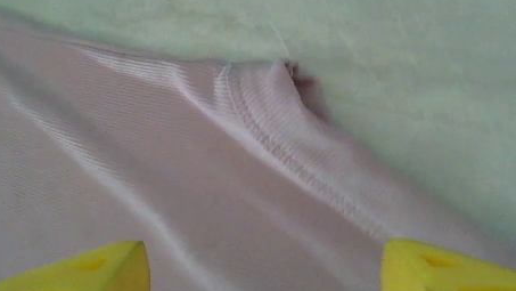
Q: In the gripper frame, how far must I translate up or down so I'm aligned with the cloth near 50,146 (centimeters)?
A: Move 4.5 centimeters down.
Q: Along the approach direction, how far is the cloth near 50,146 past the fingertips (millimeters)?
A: The cloth near 50,146: 115 millimeters.
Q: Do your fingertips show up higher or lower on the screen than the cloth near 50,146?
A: In the picture, the fingertips appear lower than the cloth near 50,146.
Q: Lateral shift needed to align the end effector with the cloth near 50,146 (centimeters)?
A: Should be 10.2 centimeters to the left.
